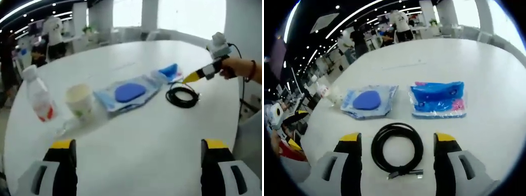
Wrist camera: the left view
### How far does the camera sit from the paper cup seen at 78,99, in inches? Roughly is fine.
8

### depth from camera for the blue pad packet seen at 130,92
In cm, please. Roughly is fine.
34

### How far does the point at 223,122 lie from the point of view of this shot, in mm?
235

